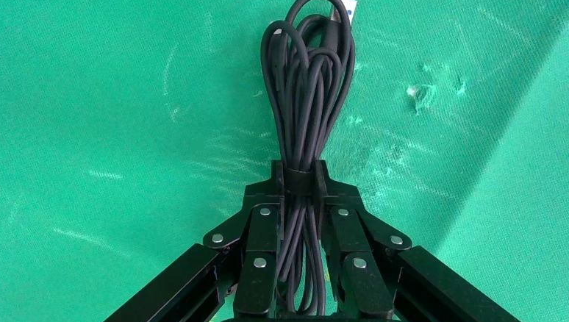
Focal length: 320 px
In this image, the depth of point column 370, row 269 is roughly 9 cm.
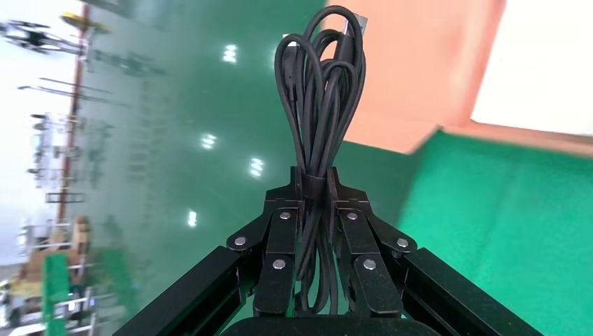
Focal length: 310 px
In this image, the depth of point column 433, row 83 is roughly 41 cm.
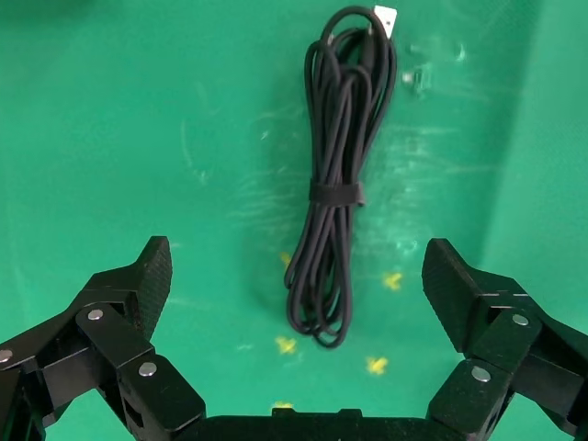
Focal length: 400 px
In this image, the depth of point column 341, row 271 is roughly 25 cm.
